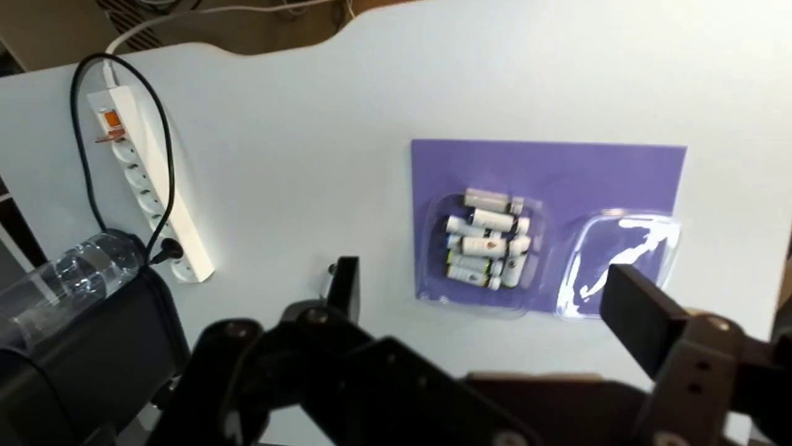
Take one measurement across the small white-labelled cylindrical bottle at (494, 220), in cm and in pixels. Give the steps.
Physical size ≈ 7.9 cm
Endpoints: (469, 216), (528, 227)
Size in the image = √((528 - 469)² + (227 - 216)²) = 60 px
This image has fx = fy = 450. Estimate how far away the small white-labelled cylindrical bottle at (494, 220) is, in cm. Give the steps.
Distance = focal length · physical size / size in the image = 450 · 7.9 / 60 = 59.2 cm
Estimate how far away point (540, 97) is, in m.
0.540
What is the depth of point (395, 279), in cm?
70.9
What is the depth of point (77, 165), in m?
0.750
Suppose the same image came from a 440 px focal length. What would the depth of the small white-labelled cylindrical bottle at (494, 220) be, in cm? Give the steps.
Distance = focal length · physical size / size in the image = 440 · 7.9 / 60 = 57.9 cm
